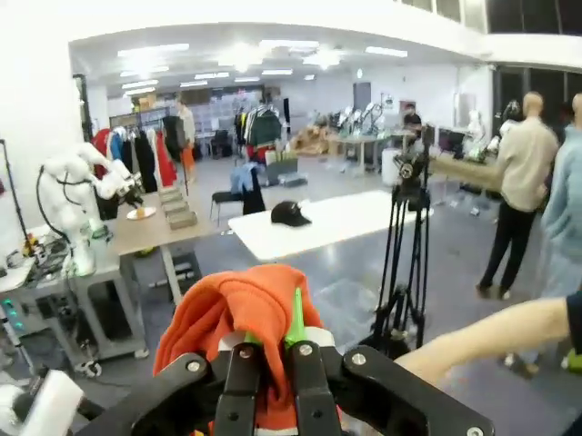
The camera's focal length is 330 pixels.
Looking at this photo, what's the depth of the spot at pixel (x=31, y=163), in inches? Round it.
It's 81in away.
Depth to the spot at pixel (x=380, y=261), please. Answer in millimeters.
Roughly 3127mm from the viewpoint.
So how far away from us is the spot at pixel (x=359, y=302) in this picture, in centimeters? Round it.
About 243cm.
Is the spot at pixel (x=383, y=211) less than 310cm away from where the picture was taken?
yes
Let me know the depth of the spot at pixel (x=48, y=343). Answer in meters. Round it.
The depth is 2.05m.
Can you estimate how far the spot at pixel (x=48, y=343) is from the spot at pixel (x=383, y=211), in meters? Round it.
2.76m or so.
